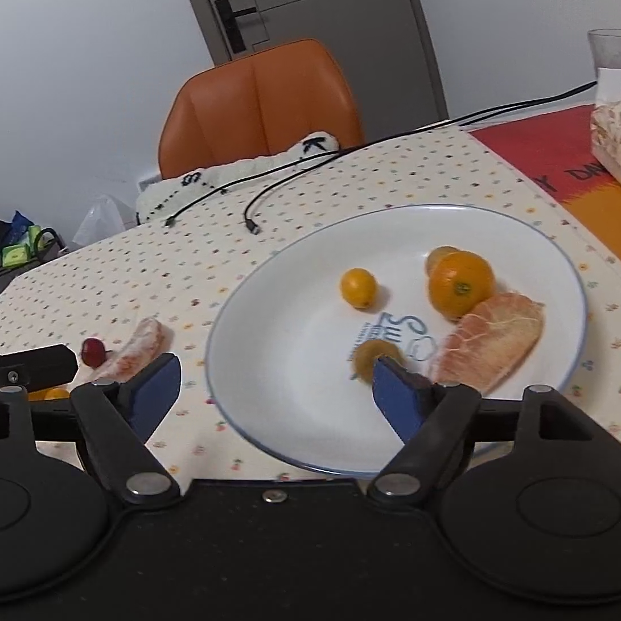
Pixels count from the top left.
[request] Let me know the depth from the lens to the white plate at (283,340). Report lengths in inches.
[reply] 10.4 inches.
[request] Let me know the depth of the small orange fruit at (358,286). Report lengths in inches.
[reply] 10.4 inches.
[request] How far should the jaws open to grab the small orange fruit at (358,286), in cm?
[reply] 2.6 centimetres.
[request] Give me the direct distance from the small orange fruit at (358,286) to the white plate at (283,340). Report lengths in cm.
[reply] 5.8 centimetres.
